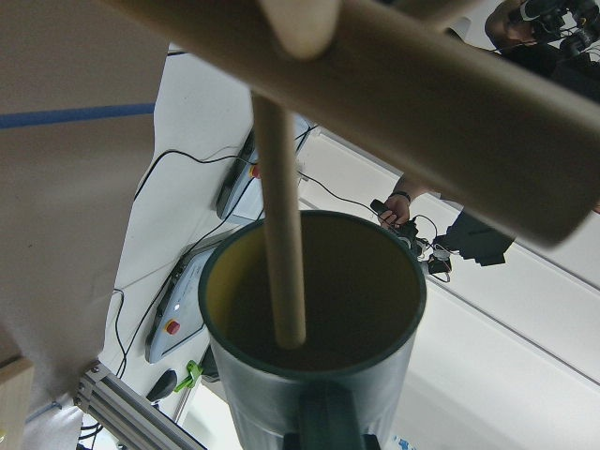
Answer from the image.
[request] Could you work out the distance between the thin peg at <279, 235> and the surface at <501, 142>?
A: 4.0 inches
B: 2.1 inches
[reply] B: 2.1 inches
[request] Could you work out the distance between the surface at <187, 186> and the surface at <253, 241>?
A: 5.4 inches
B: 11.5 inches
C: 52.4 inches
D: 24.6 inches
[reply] D: 24.6 inches
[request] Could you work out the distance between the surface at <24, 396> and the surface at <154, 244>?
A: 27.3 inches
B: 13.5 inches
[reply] B: 13.5 inches
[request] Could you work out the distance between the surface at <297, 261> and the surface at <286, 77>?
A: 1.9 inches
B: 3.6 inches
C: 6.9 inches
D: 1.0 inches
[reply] A: 1.9 inches
